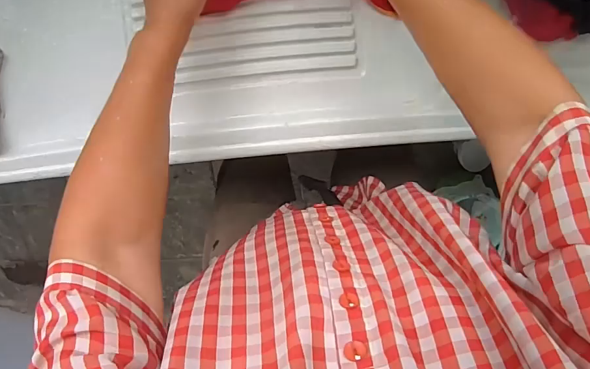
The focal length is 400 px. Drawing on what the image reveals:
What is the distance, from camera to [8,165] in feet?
1.46

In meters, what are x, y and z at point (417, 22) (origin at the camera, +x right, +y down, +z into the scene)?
(0.099, -0.128, 0.288)

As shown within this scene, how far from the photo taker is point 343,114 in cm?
45.2

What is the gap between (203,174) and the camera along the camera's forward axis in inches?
52.65

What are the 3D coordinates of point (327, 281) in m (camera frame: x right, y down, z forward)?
(0.022, 0.063, 0.255)

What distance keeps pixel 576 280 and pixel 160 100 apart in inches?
12.89

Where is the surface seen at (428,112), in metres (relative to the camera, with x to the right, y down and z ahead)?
(0.162, -0.086, 0.458)

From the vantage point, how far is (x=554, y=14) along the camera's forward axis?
1.718 feet

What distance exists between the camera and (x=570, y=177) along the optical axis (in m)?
0.19

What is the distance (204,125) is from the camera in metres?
0.45

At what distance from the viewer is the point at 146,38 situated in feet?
1.04

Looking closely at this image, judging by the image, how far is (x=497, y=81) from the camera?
255 millimetres

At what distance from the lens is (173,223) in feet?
4.67
